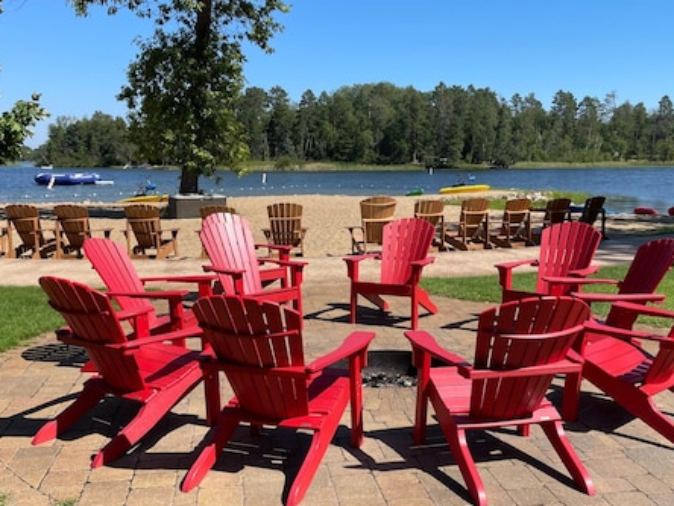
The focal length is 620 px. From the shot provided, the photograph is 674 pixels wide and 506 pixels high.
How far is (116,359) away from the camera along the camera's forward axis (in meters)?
3.42

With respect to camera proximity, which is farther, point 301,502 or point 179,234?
point 179,234

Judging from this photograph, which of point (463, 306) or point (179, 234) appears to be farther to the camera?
point (179, 234)

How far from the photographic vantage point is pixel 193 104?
19.8 metres

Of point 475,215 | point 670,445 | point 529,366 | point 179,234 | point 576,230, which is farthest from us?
point 179,234

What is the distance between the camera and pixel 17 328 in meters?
6.14

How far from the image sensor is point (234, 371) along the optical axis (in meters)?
3.04

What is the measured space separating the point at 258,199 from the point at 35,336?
20.2 metres

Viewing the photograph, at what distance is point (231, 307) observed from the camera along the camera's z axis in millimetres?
2890

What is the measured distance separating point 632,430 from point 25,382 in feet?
14.0

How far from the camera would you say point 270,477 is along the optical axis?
3.24 metres

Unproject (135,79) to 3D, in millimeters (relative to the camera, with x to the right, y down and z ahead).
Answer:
(-6201, -5356, 19893)

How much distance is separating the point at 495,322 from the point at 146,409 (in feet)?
6.30

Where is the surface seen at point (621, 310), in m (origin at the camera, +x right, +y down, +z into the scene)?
(2.18, 0.44, 4.60)

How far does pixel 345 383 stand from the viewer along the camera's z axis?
349 cm

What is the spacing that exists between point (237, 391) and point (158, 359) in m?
0.98

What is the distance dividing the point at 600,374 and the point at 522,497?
1.10 metres

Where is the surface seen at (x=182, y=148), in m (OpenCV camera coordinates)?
(-4.72, -3.22, 19.63)

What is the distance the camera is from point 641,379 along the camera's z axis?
3.62 m

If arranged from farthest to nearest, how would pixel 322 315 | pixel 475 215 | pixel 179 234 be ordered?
pixel 179 234
pixel 475 215
pixel 322 315

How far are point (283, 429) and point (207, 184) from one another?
63.9 metres

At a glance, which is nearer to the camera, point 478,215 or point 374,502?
point 374,502

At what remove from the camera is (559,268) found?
555 cm
